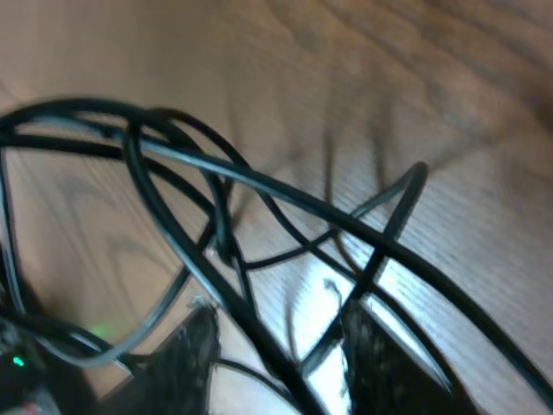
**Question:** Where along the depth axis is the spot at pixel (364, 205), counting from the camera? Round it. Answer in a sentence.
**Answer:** The scene depth at the spot at pixel (364, 205) is 7 inches.

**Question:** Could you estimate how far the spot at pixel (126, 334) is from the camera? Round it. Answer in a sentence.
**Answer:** The spot at pixel (126, 334) lies at roughly 13 inches from the camera.

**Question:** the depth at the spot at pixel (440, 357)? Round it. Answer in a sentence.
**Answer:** The distance from the camera to the spot at pixel (440, 357) comes out to 7 inches.

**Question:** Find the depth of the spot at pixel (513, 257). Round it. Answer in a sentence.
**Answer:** The z-distance from the camera to the spot at pixel (513, 257) is 6 inches.

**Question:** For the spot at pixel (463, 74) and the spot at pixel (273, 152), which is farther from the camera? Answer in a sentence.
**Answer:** Out of the spot at pixel (463, 74) and the spot at pixel (273, 152), the one further from the camera is the spot at pixel (273, 152).

